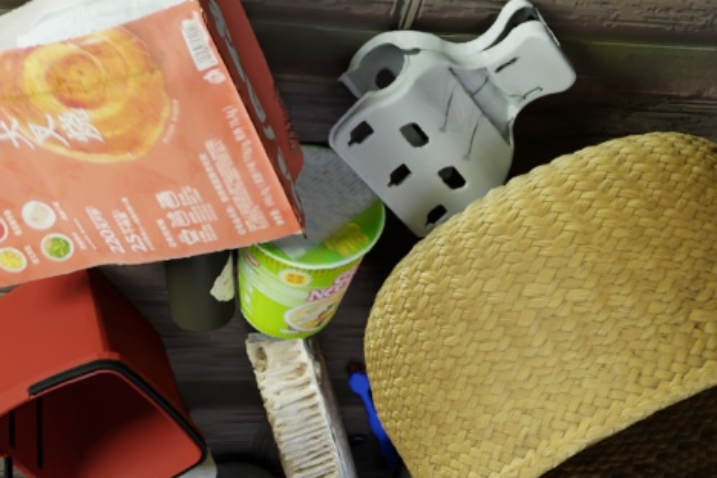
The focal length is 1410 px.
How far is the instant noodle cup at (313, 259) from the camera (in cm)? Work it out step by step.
Endpoints: (357, 175), (254, 330)
Actual span: about 12.4 cm
Span in pixels = sqrt((357 - 254)^2 + (330 - 175)^2) = 186 px
Depth = focal length * actual span / span in pixels = 1410 * 12.4 / 186 = 94.0 cm
